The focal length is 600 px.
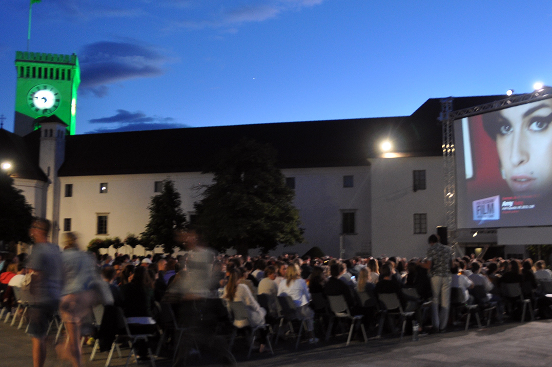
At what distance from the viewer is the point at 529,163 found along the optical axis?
810 inches

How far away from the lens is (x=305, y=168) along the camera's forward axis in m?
44.0

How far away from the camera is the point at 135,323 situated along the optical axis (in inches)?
312

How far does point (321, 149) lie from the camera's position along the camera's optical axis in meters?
45.3

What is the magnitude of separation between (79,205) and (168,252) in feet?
36.6

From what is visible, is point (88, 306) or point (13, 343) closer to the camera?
point (88, 306)

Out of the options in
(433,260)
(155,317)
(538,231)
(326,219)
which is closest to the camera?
(155,317)

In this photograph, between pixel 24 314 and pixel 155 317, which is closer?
pixel 155 317

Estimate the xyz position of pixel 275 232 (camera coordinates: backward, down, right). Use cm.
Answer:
(-3598, 294, -2)

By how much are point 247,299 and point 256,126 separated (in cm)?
4247

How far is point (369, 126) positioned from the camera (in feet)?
151

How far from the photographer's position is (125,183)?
4839 cm

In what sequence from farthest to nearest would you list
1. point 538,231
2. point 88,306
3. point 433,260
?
point 538,231 > point 433,260 > point 88,306

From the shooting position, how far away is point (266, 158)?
37.9 metres

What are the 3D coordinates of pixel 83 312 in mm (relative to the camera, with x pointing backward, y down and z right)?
(-6933, 1469, -2202)

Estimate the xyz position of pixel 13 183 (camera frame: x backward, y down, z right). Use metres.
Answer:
(-44.00, 0.03, -18.96)

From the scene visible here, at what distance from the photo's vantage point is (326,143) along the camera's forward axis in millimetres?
45643

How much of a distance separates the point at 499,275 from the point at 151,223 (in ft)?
107

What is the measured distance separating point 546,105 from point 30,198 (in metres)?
40.7

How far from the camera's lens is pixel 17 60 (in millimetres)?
76699

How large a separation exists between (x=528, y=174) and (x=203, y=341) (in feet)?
55.5

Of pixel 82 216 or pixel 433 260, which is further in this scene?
pixel 82 216

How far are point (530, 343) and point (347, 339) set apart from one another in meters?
2.97
